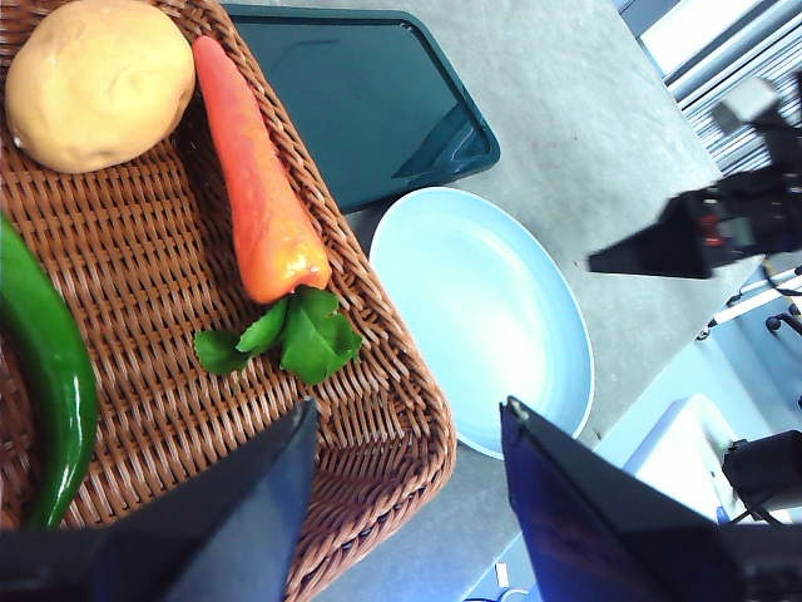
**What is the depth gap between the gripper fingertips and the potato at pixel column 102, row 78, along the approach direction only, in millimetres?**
144 mm along the approach axis.

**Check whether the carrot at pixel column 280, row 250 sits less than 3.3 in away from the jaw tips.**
No

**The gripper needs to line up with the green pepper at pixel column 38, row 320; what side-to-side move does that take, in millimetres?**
My estimate is 140 mm left.

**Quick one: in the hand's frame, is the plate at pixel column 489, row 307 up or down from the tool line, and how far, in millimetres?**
In the gripper's own frame, the vertical correction needed to align with the plate at pixel column 489, row 307 is 80 mm down.

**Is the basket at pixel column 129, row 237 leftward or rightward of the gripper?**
The basket at pixel column 129, row 237? left.

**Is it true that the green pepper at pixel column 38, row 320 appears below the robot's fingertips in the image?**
No.

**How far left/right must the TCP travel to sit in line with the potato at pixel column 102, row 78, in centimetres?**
Roughly 13.0 cm left for the potato at pixel column 102, row 78.

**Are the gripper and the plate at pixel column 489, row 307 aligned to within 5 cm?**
No

